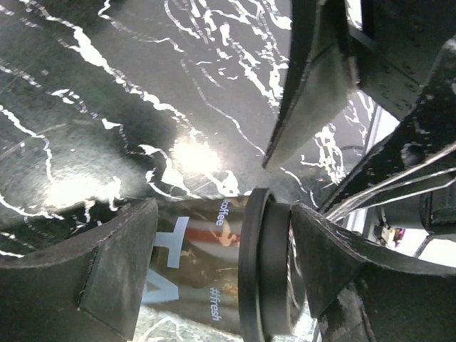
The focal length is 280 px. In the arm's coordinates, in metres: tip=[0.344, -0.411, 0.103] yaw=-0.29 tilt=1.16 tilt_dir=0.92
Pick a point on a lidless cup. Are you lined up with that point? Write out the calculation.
Lidless cup: at (225, 270)
Spot straight below the gripper: (225, 209)
Offset right in the picture ≈ -0.010 m
Offset up in the picture ≈ -0.028 m
Picture right, in the arm's axes = (cos(yaw), sin(yaw)) = (cos(-0.29), sin(-0.29)) = (0.958, -0.286)
Picture up, in the arm's axes = (-sin(yaw), cos(yaw)) = (0.286, 0.958)
Move = offset right * picture right + offset up * picture up = -0.010 * (0.958, -0.286) + (-0.028) * (0.286, 0.958) = (-0.018, -0.024) m
New position = tip + move = (0.344, -0.411) + (-0.018, -0.024) = (0.326, -0.435) m
Distance to move = sqrt((-0.018)^2 + (-0.024)^2) = 0.030 m
Lined up (within 0.02 m)? 0.030 >= 0.02, so no
